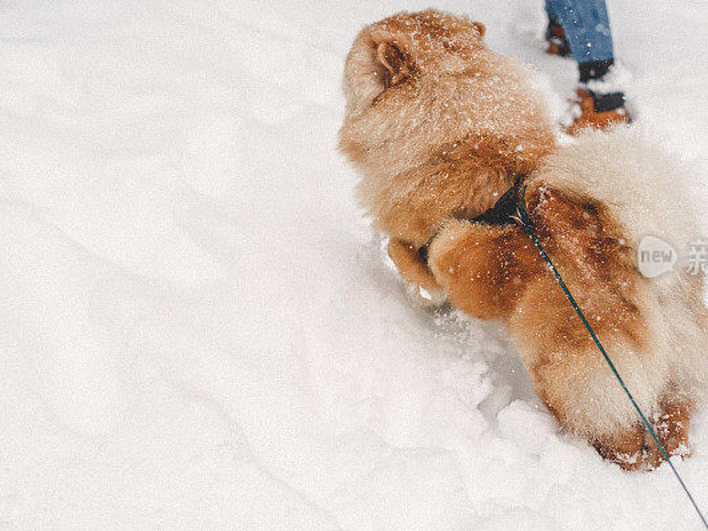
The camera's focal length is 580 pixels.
will need to grip the chow chow dog near 579,210, how wide is it
(Unit: m) A rough figure will do. Return JSON.
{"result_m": 0.39}

How wide does the brown boot near 598,111 measure? (Unit: m) A rough figure will do. Return JSON.
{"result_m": 0.10}

Compute the real length of the chow chow dog near 579,210. (Unit: m) A rough figure will do. Return JSON.
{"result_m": 0.78}

So how far away from us is the brown boot near 598,111 in this picture? (Unit: m) A rough figure will do. Return JSON.
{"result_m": 1.39}

Please determine how far apart the brown boot near 598,111 and the chow chow dog near 579,210 are. (Unit: m) A rough figure will do. Return JSON.
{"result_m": 0.67}

